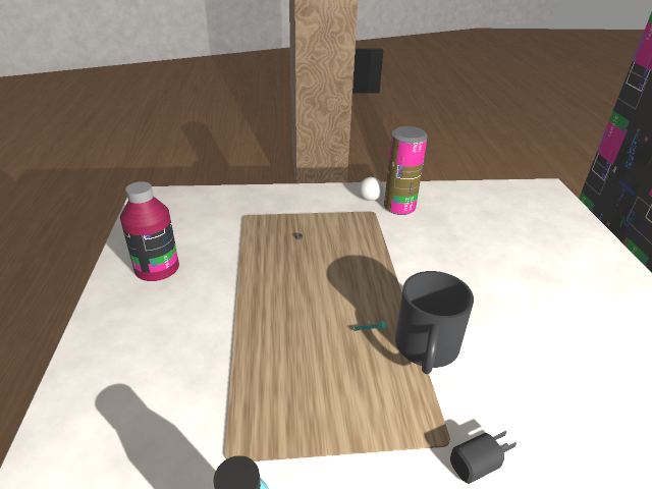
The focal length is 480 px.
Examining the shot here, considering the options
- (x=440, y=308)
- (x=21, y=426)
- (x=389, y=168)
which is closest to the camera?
(x=21, y=426)

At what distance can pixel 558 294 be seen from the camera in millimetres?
640

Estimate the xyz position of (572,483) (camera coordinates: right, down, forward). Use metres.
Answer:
(0.221, 0.215, 0.434)

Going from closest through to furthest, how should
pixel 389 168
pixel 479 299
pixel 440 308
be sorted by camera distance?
pixel 440 308
pixel 479 299
pixel 389 168

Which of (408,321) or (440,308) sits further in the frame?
(440,308)

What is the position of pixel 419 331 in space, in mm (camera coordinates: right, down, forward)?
(98, 92, 508)

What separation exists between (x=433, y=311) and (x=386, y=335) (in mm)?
64

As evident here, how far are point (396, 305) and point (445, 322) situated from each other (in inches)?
4.91

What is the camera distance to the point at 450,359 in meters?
0.532

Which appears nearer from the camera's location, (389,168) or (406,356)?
(406,356)

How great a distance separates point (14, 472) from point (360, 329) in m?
0.361

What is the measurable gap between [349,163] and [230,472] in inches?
82.77

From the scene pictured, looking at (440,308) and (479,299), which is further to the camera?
(479,299)

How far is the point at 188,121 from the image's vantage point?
270.3 centimetres

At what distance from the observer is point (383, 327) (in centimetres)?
57.1

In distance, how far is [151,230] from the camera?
1.955 feet

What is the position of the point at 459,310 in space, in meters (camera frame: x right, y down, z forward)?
(0.152, 0.074, 0.547)

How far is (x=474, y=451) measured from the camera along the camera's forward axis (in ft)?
1.395

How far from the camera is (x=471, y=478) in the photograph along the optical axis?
41.9cm

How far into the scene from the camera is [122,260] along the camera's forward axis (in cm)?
67.4

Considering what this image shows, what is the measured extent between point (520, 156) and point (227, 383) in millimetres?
2311

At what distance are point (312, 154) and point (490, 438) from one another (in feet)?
4.911

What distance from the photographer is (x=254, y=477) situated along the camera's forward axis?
0.318 m
